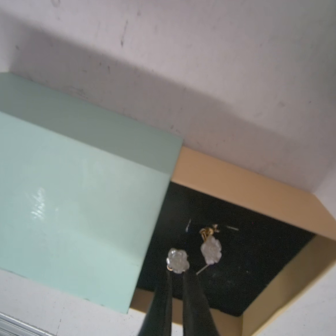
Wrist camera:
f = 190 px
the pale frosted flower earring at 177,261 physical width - 12 millimetres.
